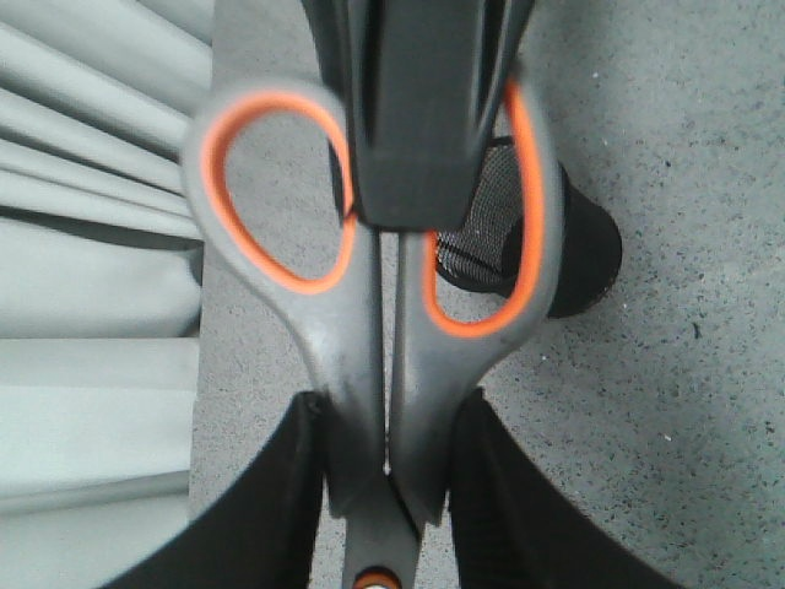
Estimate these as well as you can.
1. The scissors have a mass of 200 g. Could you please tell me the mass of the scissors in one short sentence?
The scissors have a mass of 200 g.
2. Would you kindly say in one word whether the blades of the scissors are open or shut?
Shut
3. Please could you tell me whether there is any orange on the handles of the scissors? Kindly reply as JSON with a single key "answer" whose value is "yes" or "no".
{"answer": "yes"}
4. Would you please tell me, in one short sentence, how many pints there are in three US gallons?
There are 24 US pints in three US gallons.
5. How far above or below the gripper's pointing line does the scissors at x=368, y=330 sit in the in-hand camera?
You need 1 inch up.
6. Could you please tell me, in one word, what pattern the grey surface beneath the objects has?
Speckled
